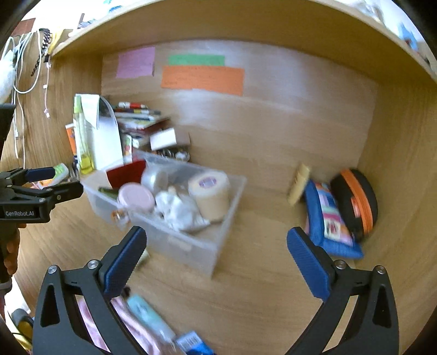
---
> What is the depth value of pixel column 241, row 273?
Close to 21.7 cm.
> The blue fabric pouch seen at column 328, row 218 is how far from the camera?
Looks like 23.8 cm.
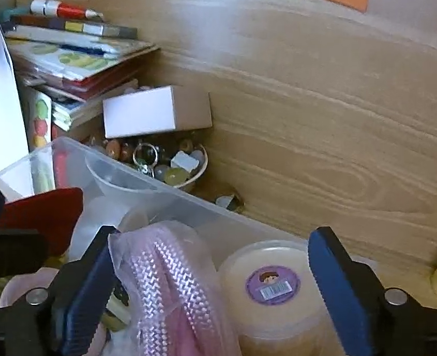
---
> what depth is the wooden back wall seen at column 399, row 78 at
21.9 cm or so.
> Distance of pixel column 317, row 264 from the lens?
Its depth is about 10.4 cm.
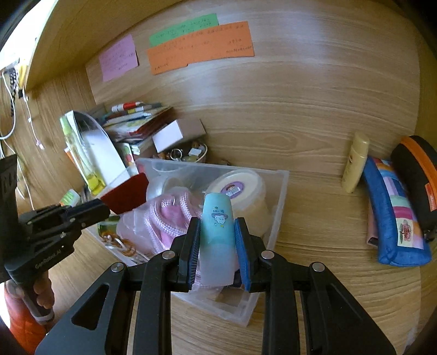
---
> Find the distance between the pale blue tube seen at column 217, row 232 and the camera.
About 11.0 cm from the camera.
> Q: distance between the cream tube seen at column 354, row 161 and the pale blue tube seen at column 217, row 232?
Roughly 23.5 cm in a straight line.
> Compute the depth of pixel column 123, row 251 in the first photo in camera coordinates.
It's 7.4 cm away.
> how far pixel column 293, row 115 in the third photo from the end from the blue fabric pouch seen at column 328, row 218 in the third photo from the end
About 22.1 cm apart.
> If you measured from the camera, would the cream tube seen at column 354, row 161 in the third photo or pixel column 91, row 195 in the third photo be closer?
Closer: the cream tube seen at column 354, row 161 in the third photo
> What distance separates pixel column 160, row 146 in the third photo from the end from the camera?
I'd estimate 36.4 cm.
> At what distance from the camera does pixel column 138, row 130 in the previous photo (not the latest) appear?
Roughly 24.9 cm from the viewpoint.
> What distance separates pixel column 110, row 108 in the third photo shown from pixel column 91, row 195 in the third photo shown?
About 24.4 cm apart.
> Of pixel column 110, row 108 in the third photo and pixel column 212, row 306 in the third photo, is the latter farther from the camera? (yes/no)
no
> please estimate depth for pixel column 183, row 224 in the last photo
I'd estimate 16.0 cm.
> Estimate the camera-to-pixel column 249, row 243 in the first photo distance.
That's 26.6 cm.
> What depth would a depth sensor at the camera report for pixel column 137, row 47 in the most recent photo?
About 24.0 cm.
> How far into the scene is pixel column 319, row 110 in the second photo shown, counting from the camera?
26.1 cm, roughly.
